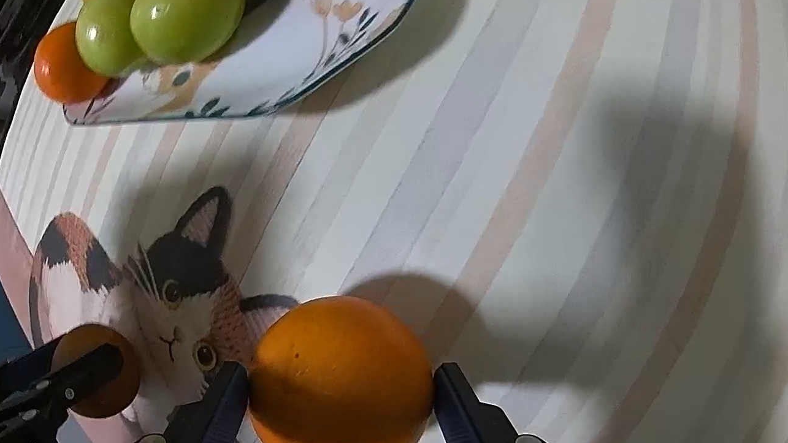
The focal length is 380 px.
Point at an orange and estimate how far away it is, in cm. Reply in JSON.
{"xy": [340, 377], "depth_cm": 10.0}
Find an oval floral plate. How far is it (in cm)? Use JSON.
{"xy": [295, 40], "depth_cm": 15.3}
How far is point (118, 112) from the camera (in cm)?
18.5
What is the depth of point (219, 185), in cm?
18.0
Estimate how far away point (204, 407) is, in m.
0.091
